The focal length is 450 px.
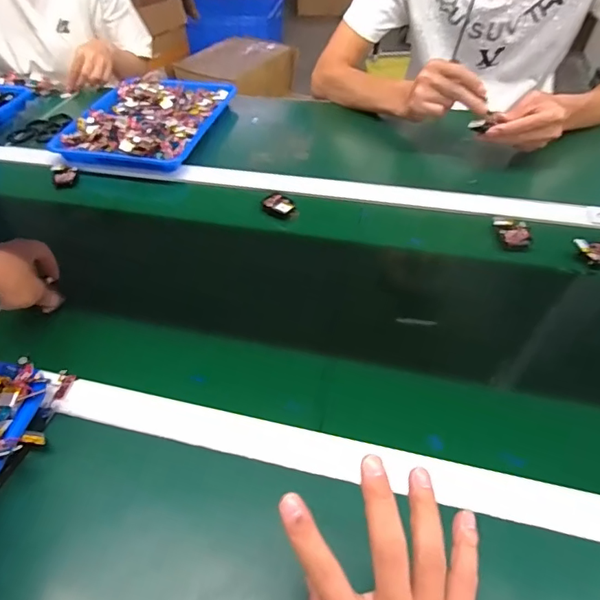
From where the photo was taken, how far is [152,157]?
721mm

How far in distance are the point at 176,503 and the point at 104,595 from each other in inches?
3.47

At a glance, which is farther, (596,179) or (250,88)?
(250,88)

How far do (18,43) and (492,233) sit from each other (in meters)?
1.103

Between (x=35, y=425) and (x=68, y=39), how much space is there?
990 mm

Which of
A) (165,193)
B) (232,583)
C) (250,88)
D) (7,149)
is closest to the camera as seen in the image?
(232,583)

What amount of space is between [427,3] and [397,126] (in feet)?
0.649

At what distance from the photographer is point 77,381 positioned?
0.445 m

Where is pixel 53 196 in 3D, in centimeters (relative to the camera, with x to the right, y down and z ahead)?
(-40.7, -16.3, 72.5)

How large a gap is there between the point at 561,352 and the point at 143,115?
87.0cm

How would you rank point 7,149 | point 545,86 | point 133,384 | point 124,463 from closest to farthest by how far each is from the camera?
point 124,463
point 133,384
point 7,149
point 545,86

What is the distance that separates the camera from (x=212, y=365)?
19.01 inches

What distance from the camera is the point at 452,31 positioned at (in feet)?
3.018

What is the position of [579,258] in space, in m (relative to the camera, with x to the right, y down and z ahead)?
(0.335, -0.043, 0.616)

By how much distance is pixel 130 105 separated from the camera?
34.93 inches

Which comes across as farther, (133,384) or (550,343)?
(550,343)

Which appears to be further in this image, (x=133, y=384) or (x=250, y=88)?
(x=250, y=88)

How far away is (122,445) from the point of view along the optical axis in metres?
0.398

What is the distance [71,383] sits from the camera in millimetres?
441

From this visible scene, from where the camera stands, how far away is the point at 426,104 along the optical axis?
0.754 meters

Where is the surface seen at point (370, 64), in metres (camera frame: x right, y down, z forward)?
(0.293, -1.046, 2.296)

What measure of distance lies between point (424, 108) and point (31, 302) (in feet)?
2.045

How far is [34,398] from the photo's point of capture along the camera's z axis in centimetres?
39.1
